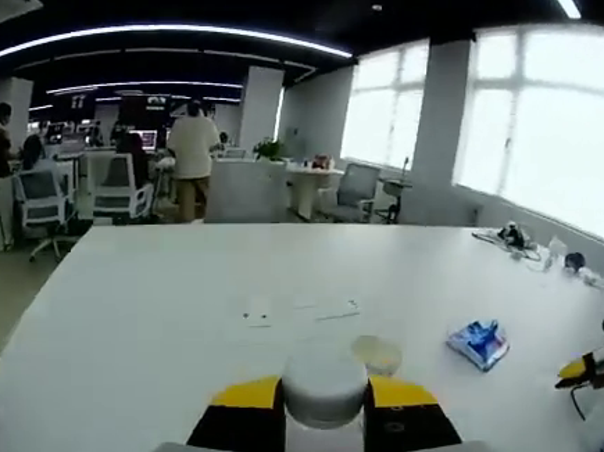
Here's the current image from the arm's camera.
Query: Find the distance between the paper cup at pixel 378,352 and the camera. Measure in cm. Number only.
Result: 33.6
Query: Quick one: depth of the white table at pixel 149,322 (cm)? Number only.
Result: 45.0
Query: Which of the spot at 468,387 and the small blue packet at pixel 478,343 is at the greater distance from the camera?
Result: small blue packet at pixel 478,343
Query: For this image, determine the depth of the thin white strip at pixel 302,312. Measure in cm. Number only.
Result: 55.0
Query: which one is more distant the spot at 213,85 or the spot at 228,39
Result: spot at 213,85
